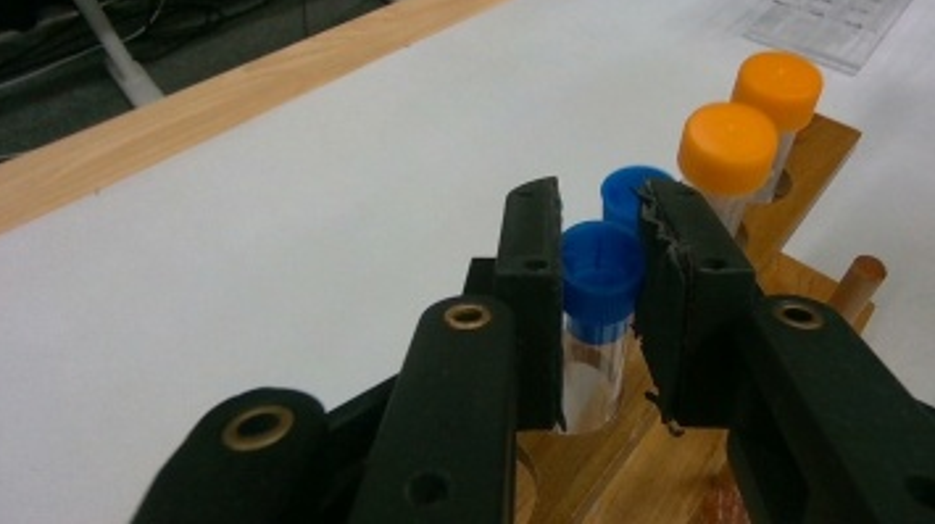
Q1. How wide is the orange cap @ (728,138) from the gripper's point of view? Use inches.
A1. 0.8 inches

Q2. Determine the distance from the blue cap @ (601,251) to the orange cap @ (728,138). Use inches.
A2. 2.1 inches

